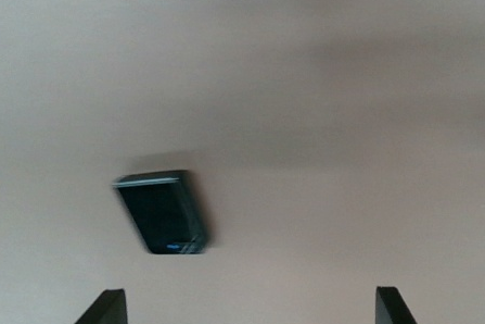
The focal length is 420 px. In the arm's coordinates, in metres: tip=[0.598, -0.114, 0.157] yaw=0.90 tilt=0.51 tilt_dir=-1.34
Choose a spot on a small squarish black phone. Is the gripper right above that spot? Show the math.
Small squarish black phone: pixel (162, 213)
Spot straight below the gripper: (339, 120)
Offset right in the image ≈ -0.158 m
Offset up in the image ≈ -0.109 m
Image right, in the arm's axes = (cos(yaw), sin(yaw)) = (cos(0.90), sin(0.90)) = (0.622, 0.783)
Image up, in the arm's axes = (-sin(yaw), cos(yaw)) = (-0.783, 0.622)
Move = offset right * image right + offset up * image up = -0.158 * (0.622, 0.783) + (-0.109) * (-0.783, 0.622) = (-0.013, -0.192) m
Target = tip + move = (0.598, -0.114) + (-0.013, -0.192) = (0.585, -0.306) m
Length of the move = sqrt((-0.013)^2 + (-0.192)^2) = 0.192 m
Lined up (within 0.02 m)? 0.192 >= 0.02, so no
